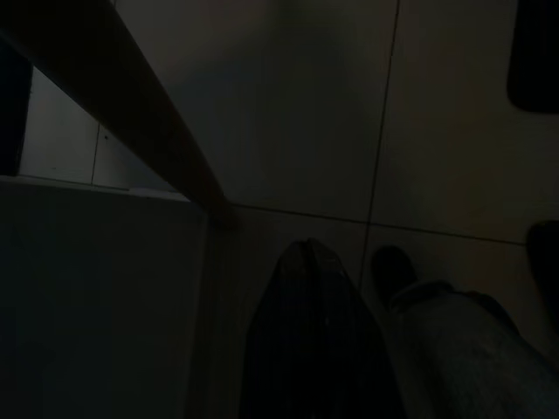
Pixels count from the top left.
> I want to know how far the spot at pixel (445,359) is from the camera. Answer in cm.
roughly 18.8 cm
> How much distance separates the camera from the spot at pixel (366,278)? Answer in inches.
roughly 25.9 in
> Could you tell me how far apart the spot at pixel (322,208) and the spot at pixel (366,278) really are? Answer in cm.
roughly 15.6 cm
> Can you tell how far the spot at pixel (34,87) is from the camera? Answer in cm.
roughly 76.8 cm
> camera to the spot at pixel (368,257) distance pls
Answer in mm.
roughly 658 mm
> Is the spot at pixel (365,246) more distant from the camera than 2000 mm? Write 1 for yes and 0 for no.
0
